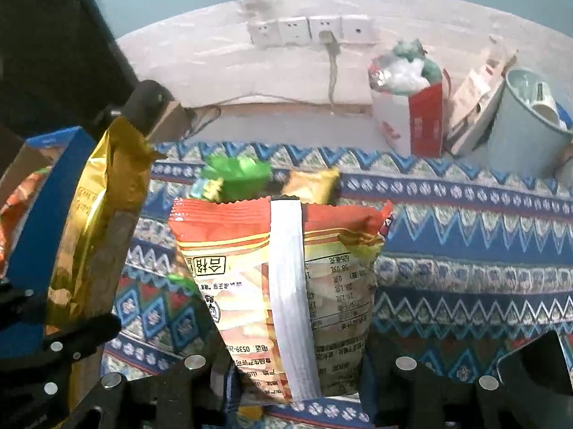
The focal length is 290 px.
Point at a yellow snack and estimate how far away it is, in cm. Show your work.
Pixel: (311, 186)
Opposite edges: (284, 186), (333, 186)
Size in the image = 333 - 284 = 49 px
Real size ~ 4.4 cm
Distance from the camera = focal length * real size / size in the image = 290 * 4.4 / 49 = 26.0 cm
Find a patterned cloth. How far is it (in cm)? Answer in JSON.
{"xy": [487, 261], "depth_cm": 22.5}
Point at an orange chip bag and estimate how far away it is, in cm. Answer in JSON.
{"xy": [283, 272], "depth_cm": 7.8}
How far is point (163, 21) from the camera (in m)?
0.61
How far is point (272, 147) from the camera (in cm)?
29.3
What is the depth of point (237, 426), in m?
0.20
